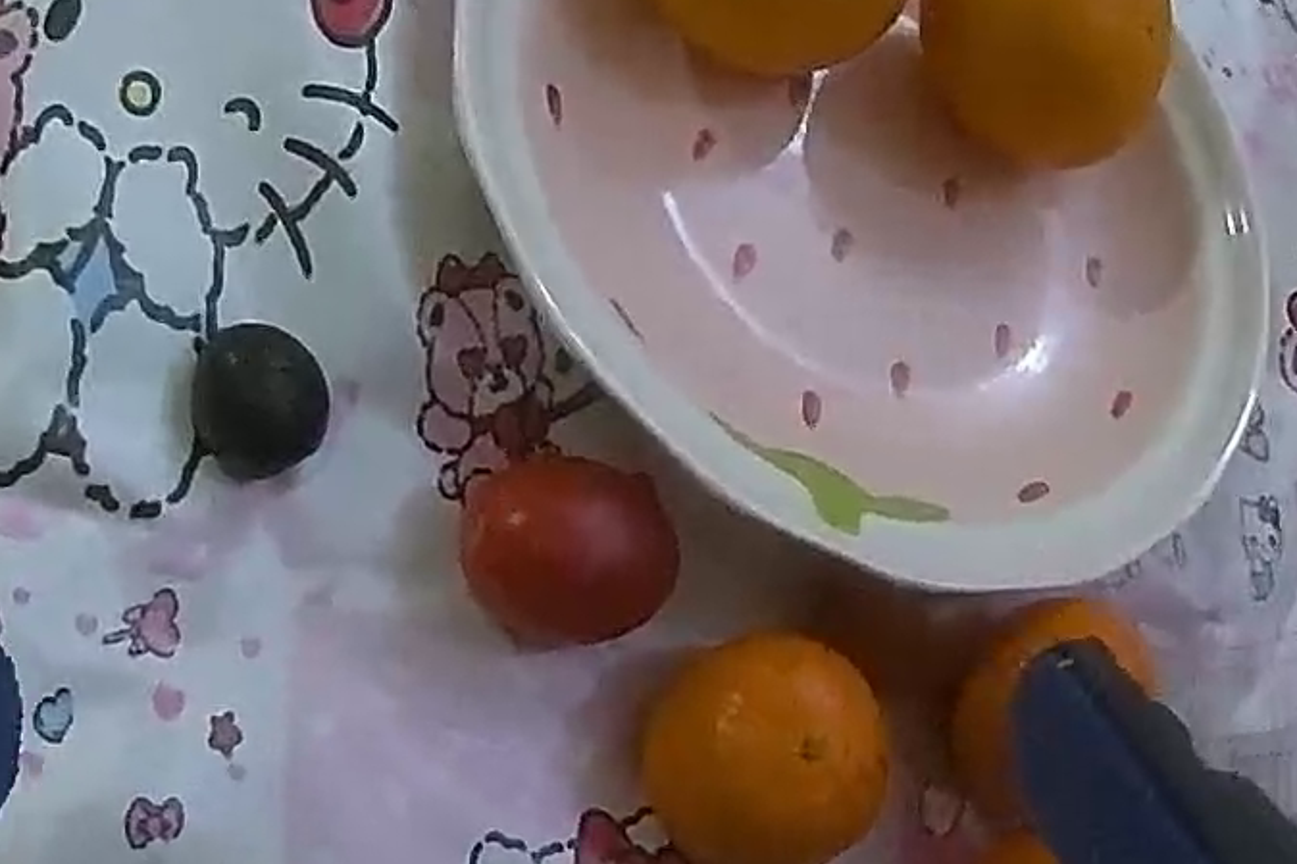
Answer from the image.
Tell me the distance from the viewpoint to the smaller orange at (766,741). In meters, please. Roughly 0.176 meters from the viewpoint.
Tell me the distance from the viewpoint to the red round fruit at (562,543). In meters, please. Roughly 0.186 meters from the viewpoint.
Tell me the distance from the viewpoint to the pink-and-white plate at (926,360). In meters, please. Roughly 0.240 meters from the viewpoint.
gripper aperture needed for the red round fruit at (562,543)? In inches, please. Approximately 1.4 inches.
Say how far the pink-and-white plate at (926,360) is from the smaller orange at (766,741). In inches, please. It comes to 3.9 inches.
